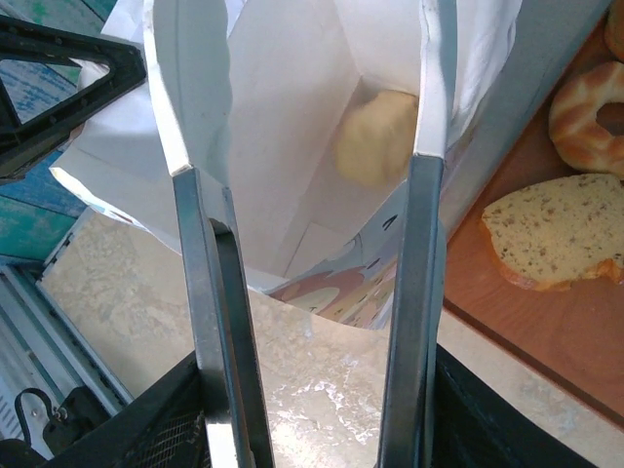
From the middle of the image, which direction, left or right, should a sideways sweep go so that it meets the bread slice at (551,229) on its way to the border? right
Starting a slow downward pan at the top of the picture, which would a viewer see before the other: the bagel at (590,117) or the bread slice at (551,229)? the bagel
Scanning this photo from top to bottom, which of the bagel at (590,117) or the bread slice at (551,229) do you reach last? the bread slice
